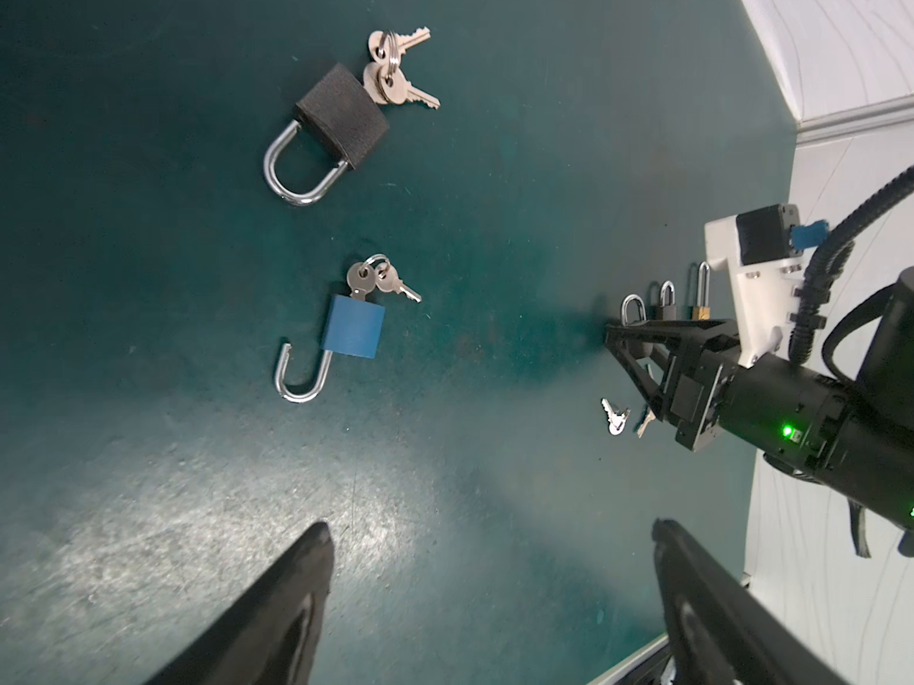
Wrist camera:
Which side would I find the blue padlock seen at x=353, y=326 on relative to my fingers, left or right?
I'd say left.
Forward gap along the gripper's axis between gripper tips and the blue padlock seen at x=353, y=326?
10 centimeters from the fingertips.
